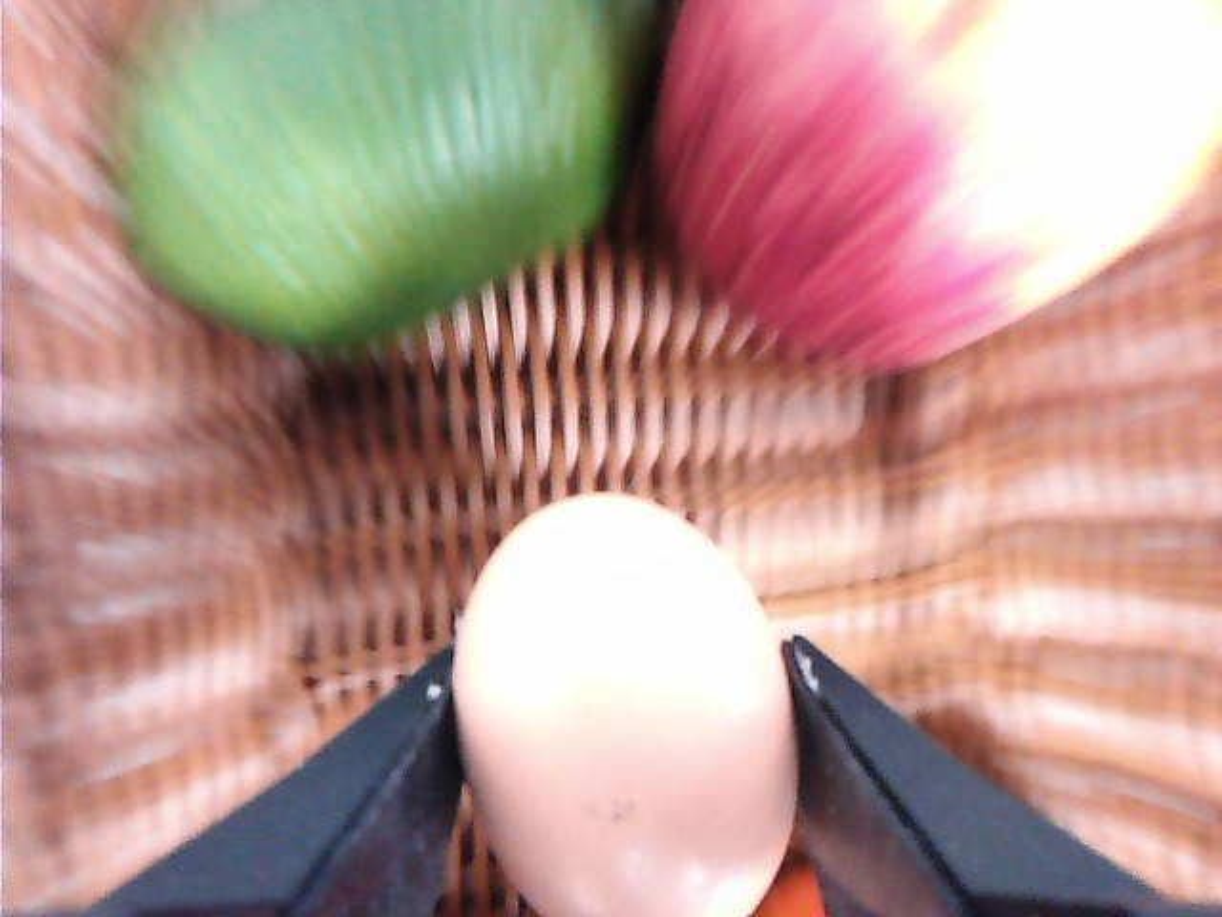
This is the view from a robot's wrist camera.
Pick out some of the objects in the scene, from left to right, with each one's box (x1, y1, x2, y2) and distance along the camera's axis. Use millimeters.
brown wicker basket: [4, 0, 1222, 907]; 146 mm
green avocado: [116, 0, 657, 346]; 111 mm

